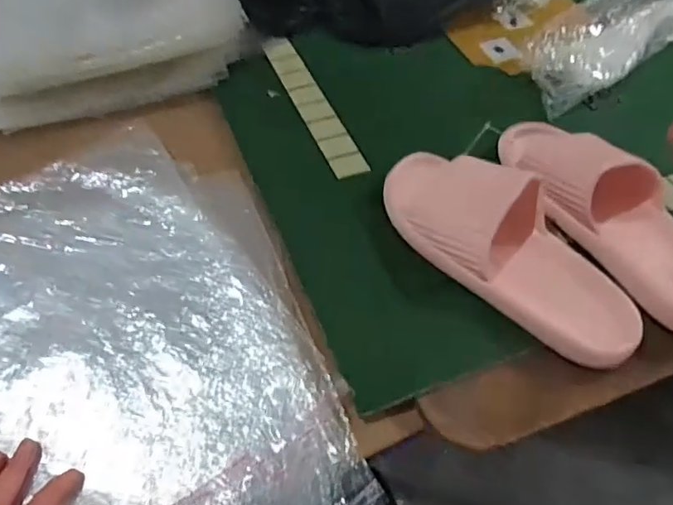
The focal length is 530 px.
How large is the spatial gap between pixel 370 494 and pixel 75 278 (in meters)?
0.333

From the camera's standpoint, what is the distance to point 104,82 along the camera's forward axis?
604mm

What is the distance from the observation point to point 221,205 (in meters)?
0.544

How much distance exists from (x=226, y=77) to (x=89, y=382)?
16.02 inches

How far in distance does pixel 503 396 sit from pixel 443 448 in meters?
0.717

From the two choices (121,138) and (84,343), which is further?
(121,138)

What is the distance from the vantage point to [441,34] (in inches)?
28.68

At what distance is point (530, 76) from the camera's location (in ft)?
2.282

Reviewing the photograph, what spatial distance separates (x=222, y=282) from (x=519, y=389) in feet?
0.898

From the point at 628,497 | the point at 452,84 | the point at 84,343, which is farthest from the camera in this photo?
the point at 628,497

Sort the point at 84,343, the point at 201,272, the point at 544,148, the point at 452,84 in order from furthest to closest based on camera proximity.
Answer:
the point at 452,84, the point at 544,148, the point at 201,272, the point at 84,343

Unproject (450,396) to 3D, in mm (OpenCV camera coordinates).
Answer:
(91, 118, 436)

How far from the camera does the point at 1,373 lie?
1.404ft

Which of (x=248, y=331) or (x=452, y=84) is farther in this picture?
(x=452, y=84)

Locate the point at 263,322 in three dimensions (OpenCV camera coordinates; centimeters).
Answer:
(-6.7, 6.3, 46.5)

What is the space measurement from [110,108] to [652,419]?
1.154 meters

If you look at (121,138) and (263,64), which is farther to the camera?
(263,64)

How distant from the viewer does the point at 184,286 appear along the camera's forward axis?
48.8 centimetres

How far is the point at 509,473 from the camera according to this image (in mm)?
1101

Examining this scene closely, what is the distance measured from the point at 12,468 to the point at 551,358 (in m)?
0.441

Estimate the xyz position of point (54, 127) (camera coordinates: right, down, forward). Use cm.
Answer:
(-34.1, -15.0, 61.4)

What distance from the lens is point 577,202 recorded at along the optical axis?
51.6 cm

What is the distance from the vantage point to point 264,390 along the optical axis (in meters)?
0.430
